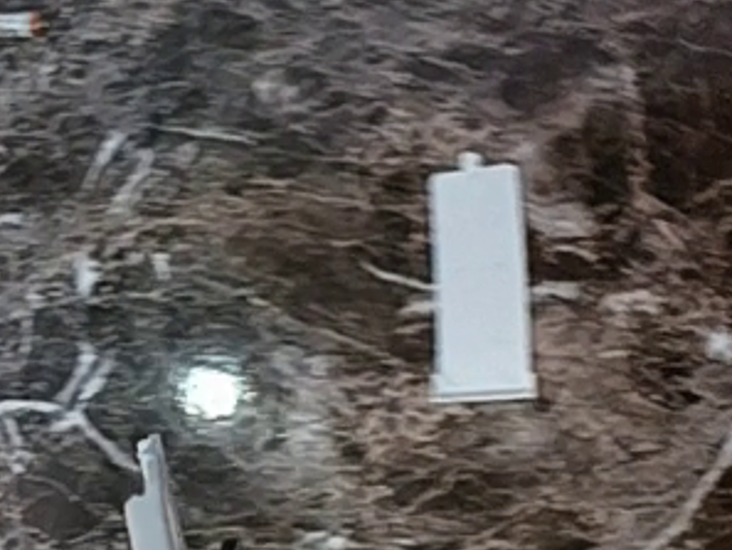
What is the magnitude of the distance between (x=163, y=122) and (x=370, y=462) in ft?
0.428

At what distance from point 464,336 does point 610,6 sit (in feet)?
0.322

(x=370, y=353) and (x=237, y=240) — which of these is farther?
(x=237, y=240)

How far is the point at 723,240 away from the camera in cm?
20.2

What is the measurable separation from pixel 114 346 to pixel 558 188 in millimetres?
146

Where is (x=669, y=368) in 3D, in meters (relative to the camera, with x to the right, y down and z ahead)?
(0.076, 0.024, 0.203)

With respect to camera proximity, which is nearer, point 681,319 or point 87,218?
point 681,319

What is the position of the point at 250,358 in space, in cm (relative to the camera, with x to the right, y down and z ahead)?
(-3.4, 2.5, 24.6)

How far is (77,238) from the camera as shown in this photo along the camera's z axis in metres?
0.278

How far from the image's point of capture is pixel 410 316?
230 millimetres

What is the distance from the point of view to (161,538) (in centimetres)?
8.6

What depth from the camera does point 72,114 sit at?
0.946 ft

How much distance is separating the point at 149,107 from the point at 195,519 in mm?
136

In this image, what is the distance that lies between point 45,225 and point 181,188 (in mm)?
59

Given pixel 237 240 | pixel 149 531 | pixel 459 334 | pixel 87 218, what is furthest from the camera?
pixel 87 218

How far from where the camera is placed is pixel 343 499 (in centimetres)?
22.8

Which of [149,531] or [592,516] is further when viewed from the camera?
[592,516]

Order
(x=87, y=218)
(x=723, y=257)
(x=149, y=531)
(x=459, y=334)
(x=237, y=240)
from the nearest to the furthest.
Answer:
1. (x=149, y=531)
2. (x=723, y=257)
3. (x=459, y=334)
4. (x=237, y=240)
5. (x=87, y=218)

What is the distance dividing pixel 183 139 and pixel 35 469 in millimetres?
124

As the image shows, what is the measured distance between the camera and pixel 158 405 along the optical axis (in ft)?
0.836

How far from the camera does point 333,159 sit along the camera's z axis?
246 mm

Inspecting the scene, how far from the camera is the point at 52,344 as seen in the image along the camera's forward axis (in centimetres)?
27.5

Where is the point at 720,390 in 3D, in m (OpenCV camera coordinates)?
(0.088, 0.030, 0.197)
